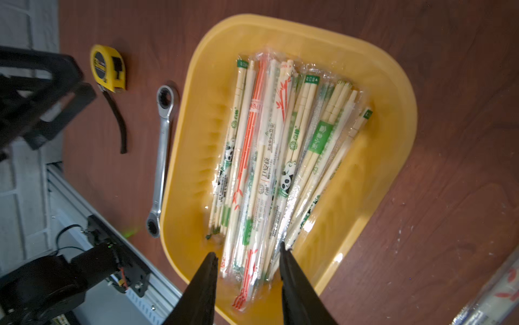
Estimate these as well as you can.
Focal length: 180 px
I'm teleoperating. How do I nudge the gripper in its own frame to get to the paired disposable chopsticks located at (269, 146)? Roughly is fine. Right 0.01 meters, then up 0.02 meters, then forward 0.10 meters.
